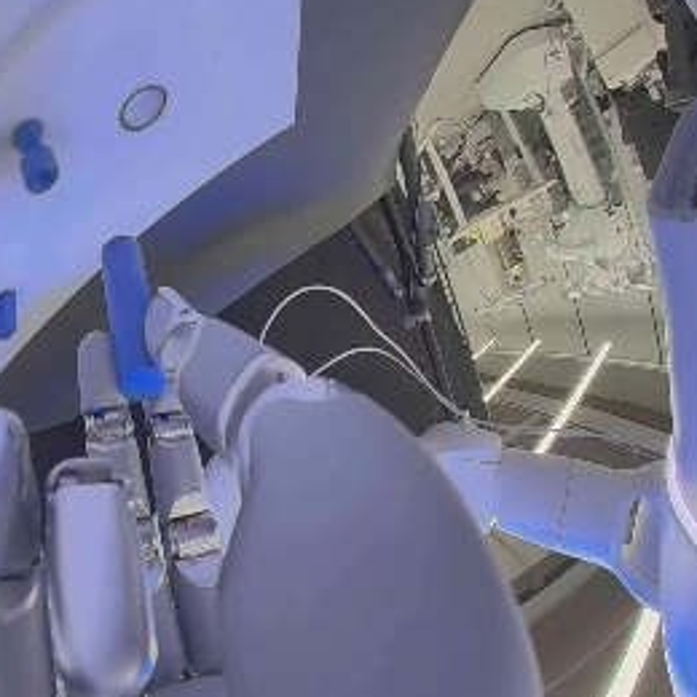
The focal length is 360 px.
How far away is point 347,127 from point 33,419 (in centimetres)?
47.3

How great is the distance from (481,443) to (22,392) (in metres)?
0.529

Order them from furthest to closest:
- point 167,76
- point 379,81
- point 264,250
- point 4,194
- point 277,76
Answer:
point 264,250, point 379,81, point 277,76, point 167,76, point 4,194

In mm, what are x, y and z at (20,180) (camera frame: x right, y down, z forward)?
(-127, -66, 106)

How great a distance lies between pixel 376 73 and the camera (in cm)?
26.1

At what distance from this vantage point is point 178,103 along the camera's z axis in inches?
6.00

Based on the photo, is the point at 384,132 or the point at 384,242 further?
the point at 384,242

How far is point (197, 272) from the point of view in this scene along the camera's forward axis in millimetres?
388

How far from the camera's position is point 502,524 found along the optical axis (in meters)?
0.415

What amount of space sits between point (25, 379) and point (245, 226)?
0.848 feet

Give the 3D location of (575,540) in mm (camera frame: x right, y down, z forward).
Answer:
(267, 153, 357)

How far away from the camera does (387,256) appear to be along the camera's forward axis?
2.435 feet

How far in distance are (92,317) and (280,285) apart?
40.5cm

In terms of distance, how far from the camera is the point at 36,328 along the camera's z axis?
20.7 centimetres

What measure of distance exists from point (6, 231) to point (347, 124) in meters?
0.269

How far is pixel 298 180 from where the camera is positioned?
35.9 centimetres

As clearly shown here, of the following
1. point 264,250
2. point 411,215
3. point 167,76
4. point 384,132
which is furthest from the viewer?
point 411,215

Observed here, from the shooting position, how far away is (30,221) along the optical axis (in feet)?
0.421

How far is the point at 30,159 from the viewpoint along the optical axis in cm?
9.0

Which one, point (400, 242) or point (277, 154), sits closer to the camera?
point (277, 154)

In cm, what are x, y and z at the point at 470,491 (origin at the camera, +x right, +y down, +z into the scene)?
(15.4, 13.2, 42.6)

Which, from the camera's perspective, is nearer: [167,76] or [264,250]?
[167,76]

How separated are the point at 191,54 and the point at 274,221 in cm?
28.5
